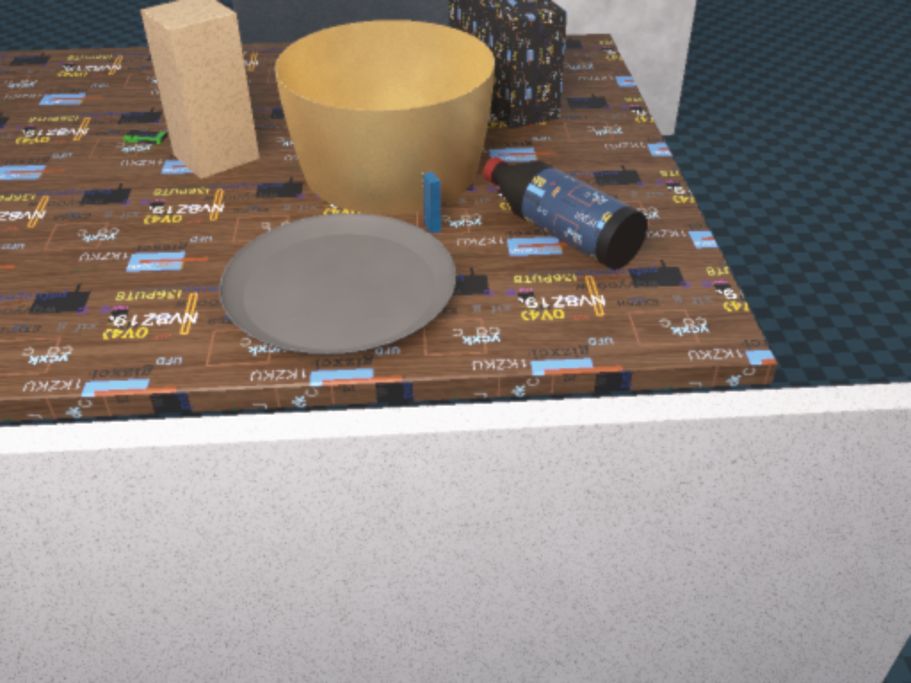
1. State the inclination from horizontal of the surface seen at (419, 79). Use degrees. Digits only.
82
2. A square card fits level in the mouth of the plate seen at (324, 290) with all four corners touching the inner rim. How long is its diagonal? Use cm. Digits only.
24.0
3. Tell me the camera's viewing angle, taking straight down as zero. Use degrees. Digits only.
50
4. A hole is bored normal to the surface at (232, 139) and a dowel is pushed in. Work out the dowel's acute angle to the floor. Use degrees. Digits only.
0
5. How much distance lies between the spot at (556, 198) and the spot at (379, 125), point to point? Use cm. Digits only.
20.5
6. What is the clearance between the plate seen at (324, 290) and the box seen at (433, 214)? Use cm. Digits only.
1.9
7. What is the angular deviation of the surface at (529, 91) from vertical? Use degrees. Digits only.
0
